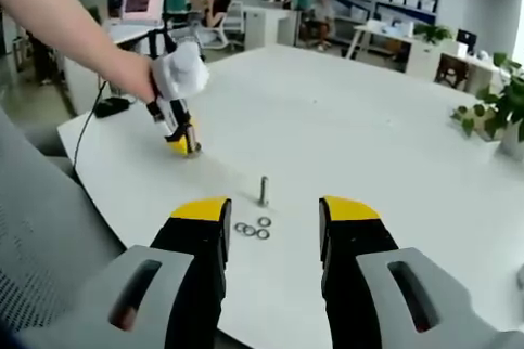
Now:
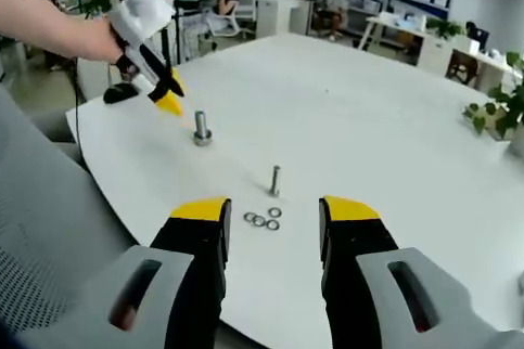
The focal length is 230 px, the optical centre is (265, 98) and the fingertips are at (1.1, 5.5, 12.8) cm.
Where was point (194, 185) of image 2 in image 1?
[185, 195]
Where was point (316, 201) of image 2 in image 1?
[315, 202]
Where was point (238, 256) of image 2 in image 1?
[234, 259]
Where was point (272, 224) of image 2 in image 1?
[262, 233]
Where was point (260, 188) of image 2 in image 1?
[250, 198]
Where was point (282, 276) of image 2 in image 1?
[274, 283]
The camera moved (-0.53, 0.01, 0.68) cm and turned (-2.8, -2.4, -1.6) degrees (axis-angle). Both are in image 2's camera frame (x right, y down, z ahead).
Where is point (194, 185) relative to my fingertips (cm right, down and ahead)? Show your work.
Match in image 1: (185, 195)
Lens distortion: too large to triangulate
Depth ~ 32.1 cm
Right of the camera ~ -10.8 cm
Down from the camera ~ 13.4 cm
From the fingertips = (right, down, depth) - fingertips = (-10.8, 13.4, 32.1) - (1.1, 5.5, 12.8) = (-11.9, 7.9, 19.3) cm
Between the fingers? no
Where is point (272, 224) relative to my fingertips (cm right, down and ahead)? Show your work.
Match in image 1: (262, 233)
Lens distortion: too large to triangulate
Depth ~ 27.3 cm
Right of the camera ~ 0.9 cm
Down from the camera ~ 16.9 cm
From the fingertips = (right, down, depth) - fingertips = (0.9, 16.9, 27.3) - (1.1, 5.5, 12.8) = (-0.2, 11.4, 14.5) cm
Between the fingers? no
